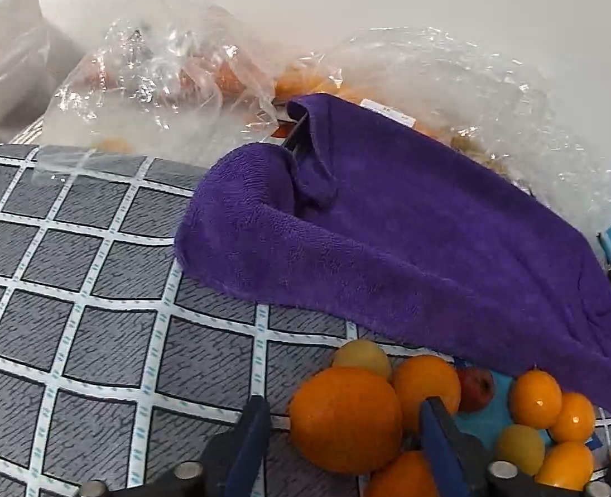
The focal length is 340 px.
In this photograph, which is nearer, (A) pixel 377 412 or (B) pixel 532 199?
(A) pixel 377 412

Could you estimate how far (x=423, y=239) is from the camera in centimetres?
22.0

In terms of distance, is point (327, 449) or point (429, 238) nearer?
point (327, 449)

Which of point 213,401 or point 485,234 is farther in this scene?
point 485,234

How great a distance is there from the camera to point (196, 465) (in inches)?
2.71

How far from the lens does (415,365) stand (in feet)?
0.407

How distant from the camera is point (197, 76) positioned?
0.766 feet

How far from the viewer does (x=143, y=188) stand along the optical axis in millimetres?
179

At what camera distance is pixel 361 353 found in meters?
0.126

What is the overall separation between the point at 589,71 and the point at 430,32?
0.882 feet

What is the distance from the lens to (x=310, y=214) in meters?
0.196

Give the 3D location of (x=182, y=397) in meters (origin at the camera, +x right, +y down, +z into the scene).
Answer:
(-0.046, 0.051, 0.110)

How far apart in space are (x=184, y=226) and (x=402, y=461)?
12.9 cm

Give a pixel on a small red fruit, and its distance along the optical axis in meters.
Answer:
(476,388), 0.129 meters

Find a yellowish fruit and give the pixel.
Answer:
[362, 357]

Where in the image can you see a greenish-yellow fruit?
(519, 448)

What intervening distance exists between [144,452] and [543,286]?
0.293 metres

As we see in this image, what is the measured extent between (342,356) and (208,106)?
19.8 cm

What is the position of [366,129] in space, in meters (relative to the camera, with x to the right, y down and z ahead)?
(0.051, -0.107, 0.291)

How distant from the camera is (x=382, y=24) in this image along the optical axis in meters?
0.349
